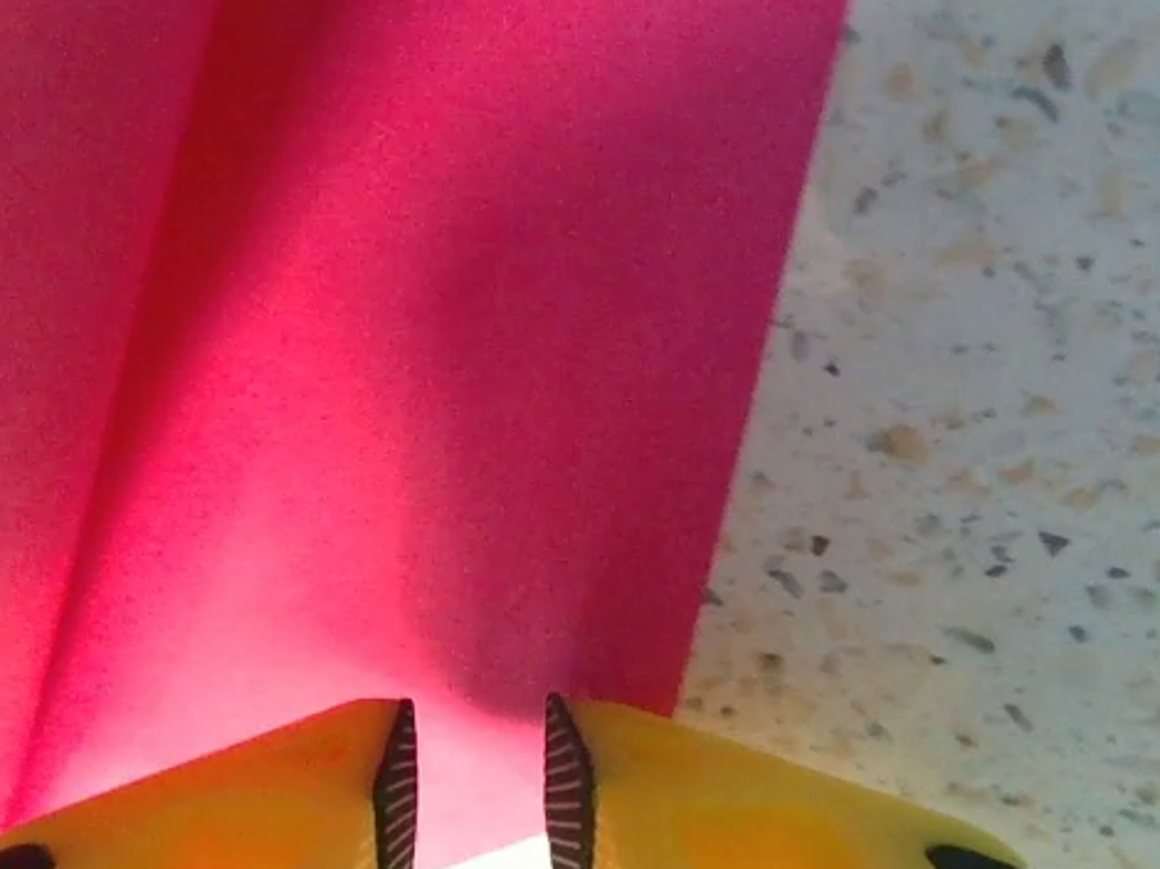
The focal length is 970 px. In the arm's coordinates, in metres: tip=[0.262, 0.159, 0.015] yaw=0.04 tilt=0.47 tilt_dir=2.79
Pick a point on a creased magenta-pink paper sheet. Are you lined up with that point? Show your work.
Creased magenta-pink paper sheet: at (230, 334)
Going straight down, the gripper lands at: (500, 721)
Offset right in the picture ≈ -0.028 m
Offset up in the picture ≈ 0.037 m
Picture right, in the arm's axes = (cos(yaw), sin(yaw)) = (cos(0.04), sin(0.04)) = (0.999, 0.040)
Picture up, in the arm's axes = (-sin(yaw), cos(yaw)) = (-0.040, 0.999)
Move = offset right · picture right + offset up · picture up = -0.028 · (0.999, 0.040) + 0.037 · (-0.040, 0.999) = (-0.029, 0.036) m
Goal = tip + move = (0.262, 0.159) + (-0.029, 0.036) = (0.233, 0.195) m
Distance to move = √((-0.029)² + 0.036²) = 0.046 m
Lined up (within 0.02 m)? 0.046 ≥ 0.02, so no
